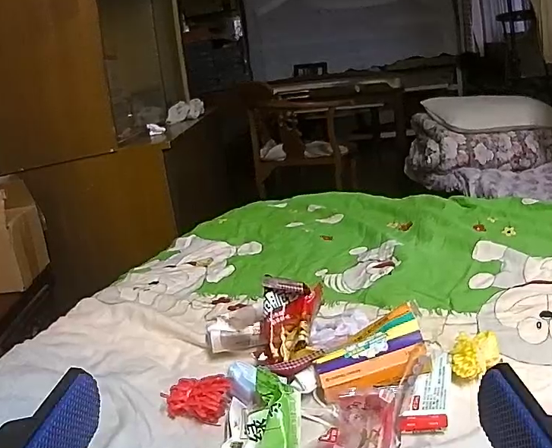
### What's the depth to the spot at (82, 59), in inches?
About 44.0 in from the camera.

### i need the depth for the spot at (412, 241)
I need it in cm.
It's 74.0 cm away.

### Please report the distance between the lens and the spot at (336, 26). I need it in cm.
It's about 389.2 cm away.

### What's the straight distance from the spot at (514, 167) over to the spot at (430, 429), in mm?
Straight line: 1911 mm.

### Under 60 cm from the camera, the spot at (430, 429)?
Yes.

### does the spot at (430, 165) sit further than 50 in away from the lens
Yes.

